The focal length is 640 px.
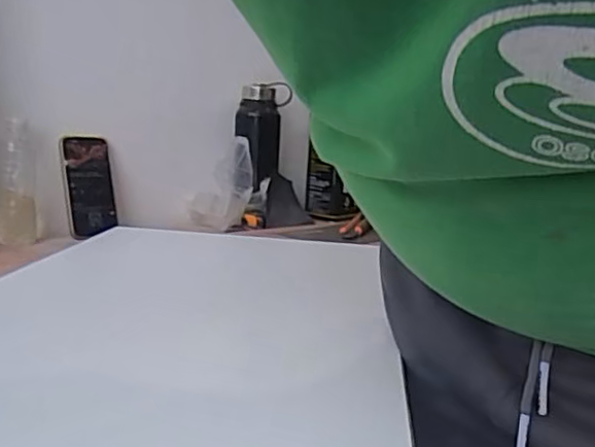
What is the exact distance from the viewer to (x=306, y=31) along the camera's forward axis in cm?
24.0

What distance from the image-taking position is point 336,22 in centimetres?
22.7

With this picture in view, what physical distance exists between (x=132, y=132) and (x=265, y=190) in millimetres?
256

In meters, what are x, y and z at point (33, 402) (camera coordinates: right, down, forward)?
(-0.275, 0.186, 0.664)

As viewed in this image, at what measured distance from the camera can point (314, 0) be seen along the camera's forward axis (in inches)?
8.81

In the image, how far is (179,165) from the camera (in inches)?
43.59

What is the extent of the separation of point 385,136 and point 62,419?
0.58 m

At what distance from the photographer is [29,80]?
0.91 metres

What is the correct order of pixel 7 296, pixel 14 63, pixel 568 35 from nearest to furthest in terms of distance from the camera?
pixel 568 35 < pixel 7 296 < pixel 14 63

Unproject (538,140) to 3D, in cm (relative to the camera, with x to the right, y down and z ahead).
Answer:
(7.7, -2.6, 20.2)

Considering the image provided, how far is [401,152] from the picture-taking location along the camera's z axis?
0.783 feet

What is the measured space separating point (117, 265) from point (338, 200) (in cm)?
55.9

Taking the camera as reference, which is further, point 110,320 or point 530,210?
point 110,320

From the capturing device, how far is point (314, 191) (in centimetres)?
128.3

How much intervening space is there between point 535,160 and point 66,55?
35.21 inches

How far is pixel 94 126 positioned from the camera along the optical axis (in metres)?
1.01

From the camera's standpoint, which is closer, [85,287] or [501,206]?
[501,206]

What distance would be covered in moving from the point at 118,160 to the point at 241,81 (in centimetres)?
27.3

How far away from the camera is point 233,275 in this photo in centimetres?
93.1

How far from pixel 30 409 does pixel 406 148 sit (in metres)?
0.57

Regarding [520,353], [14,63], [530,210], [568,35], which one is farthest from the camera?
[14,63]

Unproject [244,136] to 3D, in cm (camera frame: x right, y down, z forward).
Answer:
(-9.6, -15.8, 115.6)

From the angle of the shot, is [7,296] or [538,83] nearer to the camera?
[538,83]
